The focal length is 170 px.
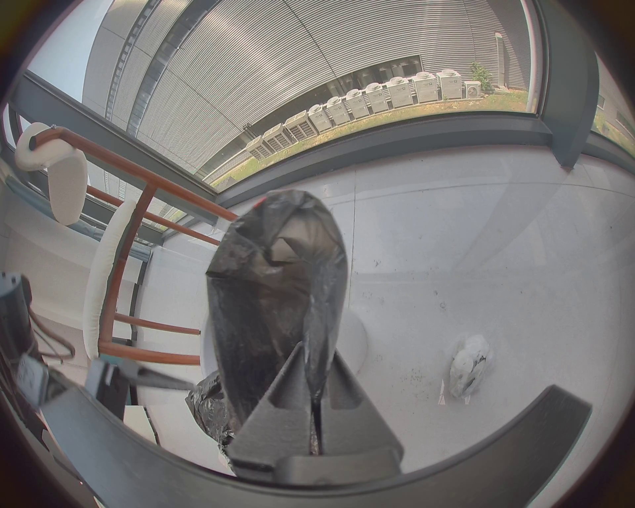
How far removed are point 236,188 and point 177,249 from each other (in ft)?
2.851

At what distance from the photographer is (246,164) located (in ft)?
2.132

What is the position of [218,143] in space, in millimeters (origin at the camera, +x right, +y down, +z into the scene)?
(-379, -426, 532)

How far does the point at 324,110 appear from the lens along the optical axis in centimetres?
41.5

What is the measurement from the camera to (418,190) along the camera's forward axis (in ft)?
1.209

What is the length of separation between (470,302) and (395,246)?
0.193 metres

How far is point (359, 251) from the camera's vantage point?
1.314 ft

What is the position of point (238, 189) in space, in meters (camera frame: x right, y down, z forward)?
(-0.363, -0.303, 0.724)

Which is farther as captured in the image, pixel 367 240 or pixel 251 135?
pixel 251 135

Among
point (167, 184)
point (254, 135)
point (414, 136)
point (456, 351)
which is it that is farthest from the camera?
point (254, 135)

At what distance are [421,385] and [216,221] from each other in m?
1.056

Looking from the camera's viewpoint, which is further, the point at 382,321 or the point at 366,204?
the point at 366,204

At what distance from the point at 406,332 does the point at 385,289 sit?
0.096 meters

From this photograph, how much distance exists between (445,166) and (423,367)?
0.464m

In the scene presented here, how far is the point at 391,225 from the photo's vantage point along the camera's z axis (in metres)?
0.378

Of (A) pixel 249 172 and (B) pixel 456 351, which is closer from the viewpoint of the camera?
(B) pixel 456 351

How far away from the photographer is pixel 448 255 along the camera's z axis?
29.6 centimetres

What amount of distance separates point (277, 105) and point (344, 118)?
202 mm

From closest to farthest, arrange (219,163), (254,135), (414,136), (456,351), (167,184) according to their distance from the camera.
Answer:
(456,351)
(167,184)
(414,136)
(254,135)
(219,163)

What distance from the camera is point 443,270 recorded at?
11.52 inches

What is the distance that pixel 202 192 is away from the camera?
0.800 meters

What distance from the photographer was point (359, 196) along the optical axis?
44.8cm

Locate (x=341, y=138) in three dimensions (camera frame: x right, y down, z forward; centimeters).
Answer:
(7.8, -37.0, 48.3)
